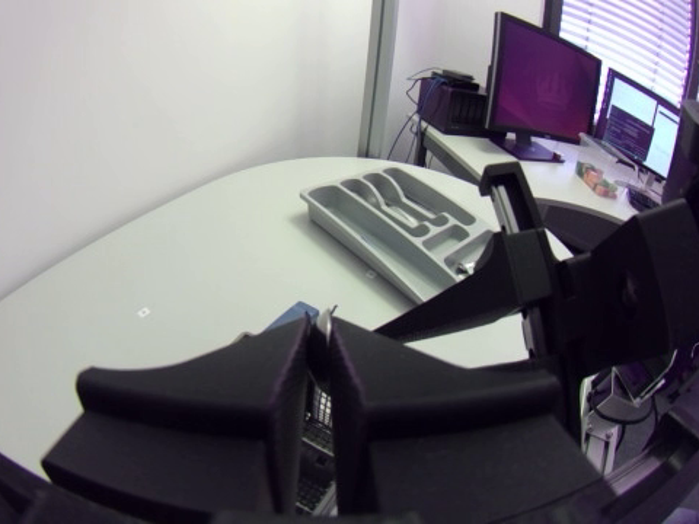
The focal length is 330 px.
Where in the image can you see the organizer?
[396, 219]

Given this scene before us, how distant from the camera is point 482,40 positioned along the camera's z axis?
1545mm

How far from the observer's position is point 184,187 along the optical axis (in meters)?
0.72

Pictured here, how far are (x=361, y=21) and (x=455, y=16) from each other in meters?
0.97

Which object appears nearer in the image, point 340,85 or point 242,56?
point 242,56

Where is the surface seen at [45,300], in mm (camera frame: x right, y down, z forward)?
(-531, 83, 398)

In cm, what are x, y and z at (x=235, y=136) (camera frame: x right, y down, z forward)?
(-29.8, -33.1, 78.6)

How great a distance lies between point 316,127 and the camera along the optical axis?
1.07 metres

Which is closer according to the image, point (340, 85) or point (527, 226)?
point (527, 226)

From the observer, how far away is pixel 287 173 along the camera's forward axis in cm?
82.6

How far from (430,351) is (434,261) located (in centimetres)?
16.0

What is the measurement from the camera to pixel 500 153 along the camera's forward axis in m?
1.18

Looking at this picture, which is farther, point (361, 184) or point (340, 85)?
point (340, 85)

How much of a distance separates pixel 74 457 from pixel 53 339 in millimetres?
538

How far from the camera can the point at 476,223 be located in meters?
0.65

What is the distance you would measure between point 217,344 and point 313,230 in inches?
12.08

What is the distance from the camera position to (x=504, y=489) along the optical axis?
0.03 metres

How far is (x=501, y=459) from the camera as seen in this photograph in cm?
3.5
